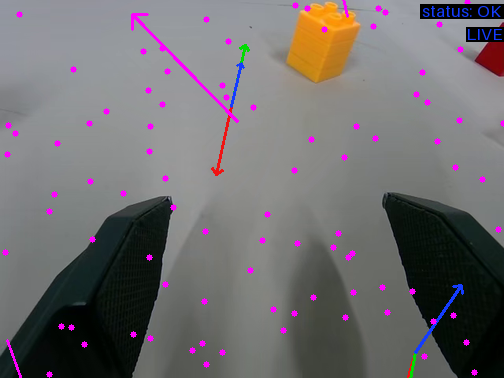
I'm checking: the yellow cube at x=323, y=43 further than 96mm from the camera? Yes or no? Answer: Yes.
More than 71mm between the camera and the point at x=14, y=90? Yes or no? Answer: Yes.
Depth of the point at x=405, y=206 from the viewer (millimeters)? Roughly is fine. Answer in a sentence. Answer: It's roughly 87mm from the lens.
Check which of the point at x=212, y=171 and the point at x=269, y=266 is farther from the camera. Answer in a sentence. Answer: The more distant is the point at x=212, y=171.
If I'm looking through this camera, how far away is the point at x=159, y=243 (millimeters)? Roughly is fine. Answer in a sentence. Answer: It's roughly 92mm from the lens.
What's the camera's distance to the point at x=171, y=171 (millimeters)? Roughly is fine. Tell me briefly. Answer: 141mm, roughly.
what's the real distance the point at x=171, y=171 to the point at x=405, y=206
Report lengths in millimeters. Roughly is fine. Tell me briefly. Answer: roughly 97mm
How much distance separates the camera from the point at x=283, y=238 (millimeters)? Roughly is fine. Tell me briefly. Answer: Around 126mm.
